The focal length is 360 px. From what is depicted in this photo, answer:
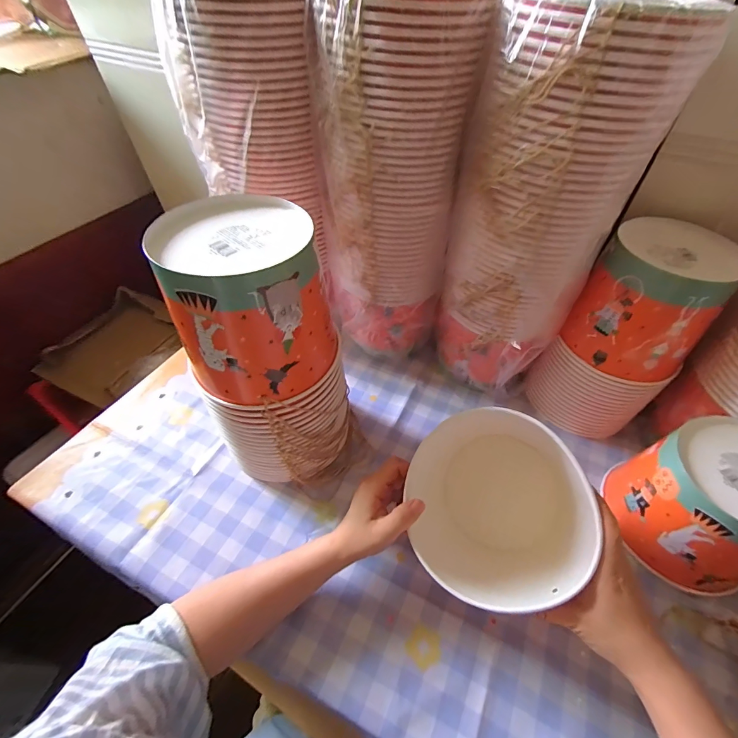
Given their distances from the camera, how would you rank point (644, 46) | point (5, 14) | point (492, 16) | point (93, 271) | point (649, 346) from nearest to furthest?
point (644, 46)
point (492, 16)
point (649, 346)
point (93, 271)
point (5, 14)

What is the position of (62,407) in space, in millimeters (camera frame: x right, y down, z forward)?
(-779, 101, 949)

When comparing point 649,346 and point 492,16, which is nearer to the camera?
point 492,16

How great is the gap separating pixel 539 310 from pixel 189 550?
0.491 meters

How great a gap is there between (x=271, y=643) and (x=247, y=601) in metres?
0.063

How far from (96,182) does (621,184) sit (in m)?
1.324

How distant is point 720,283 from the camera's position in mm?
352

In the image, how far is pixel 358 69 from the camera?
1.079 ft

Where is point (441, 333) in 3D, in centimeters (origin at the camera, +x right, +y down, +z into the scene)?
(11.2, -5.2, 54.2)

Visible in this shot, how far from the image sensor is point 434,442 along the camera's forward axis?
1.129 feet

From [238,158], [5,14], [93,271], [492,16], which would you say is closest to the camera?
[492,16]

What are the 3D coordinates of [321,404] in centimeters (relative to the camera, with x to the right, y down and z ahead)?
(-5.1, 4.0, 39.3)

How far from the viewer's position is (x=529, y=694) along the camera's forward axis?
328mm

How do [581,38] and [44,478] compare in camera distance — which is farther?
[44,478]

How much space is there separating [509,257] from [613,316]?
14.4 centimetres

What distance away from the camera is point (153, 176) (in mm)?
959

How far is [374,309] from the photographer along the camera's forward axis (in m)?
0.525

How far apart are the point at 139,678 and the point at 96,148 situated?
1.269m

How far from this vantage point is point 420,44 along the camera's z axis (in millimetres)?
313

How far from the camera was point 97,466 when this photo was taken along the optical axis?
1.595 feet

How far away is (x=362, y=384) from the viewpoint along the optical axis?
59.0 cm

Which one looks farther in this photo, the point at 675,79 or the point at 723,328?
the point at 723,328

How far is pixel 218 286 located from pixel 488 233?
10.85 inches
